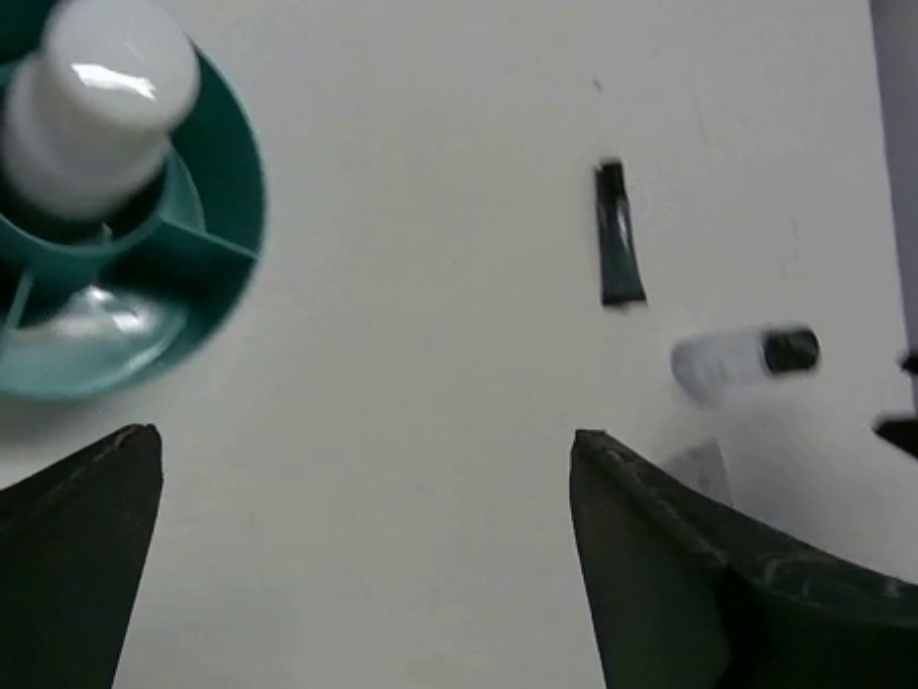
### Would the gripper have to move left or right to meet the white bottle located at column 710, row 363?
Easy: right.

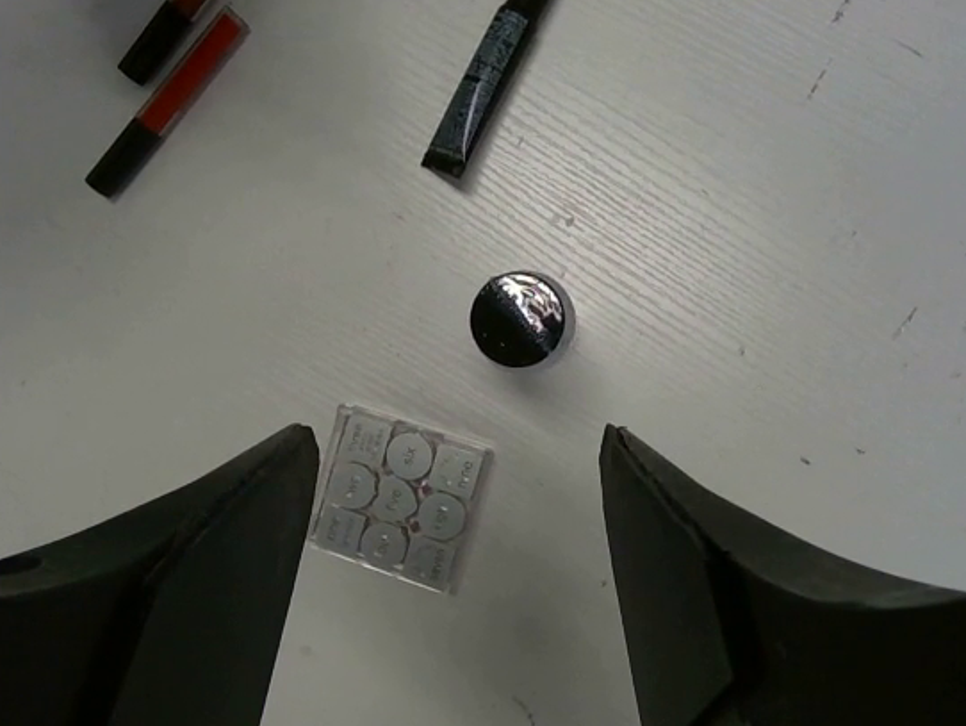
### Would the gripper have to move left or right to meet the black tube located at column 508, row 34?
Easy: right.

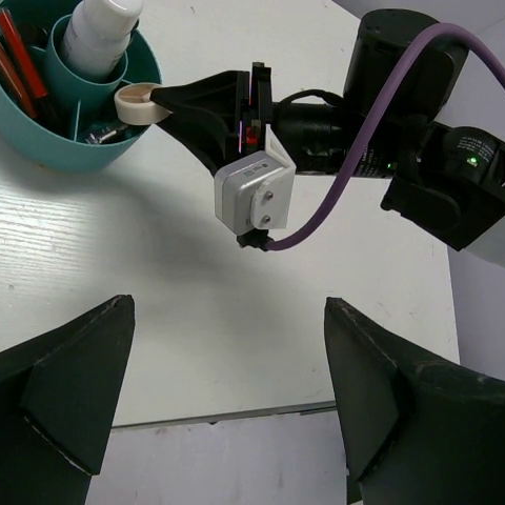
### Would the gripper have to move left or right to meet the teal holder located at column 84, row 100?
Easy: left.

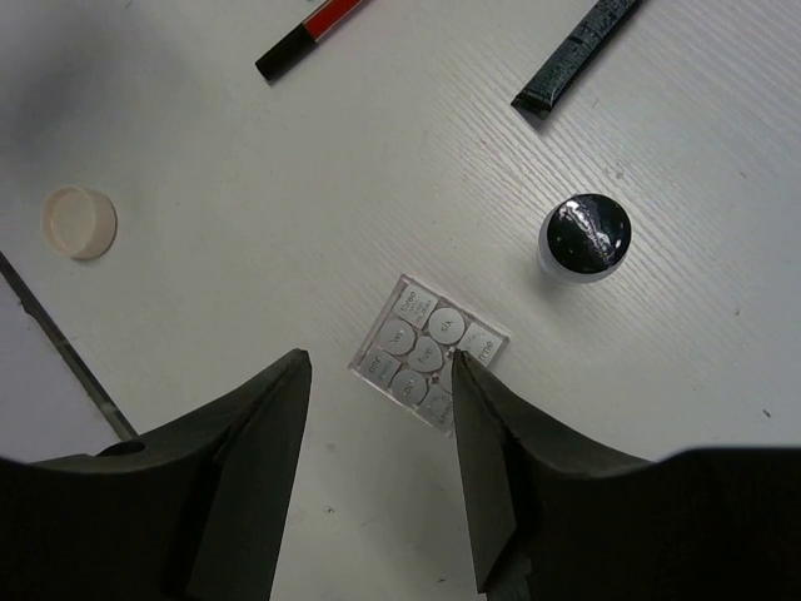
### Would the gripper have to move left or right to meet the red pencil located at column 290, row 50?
Easy: left.

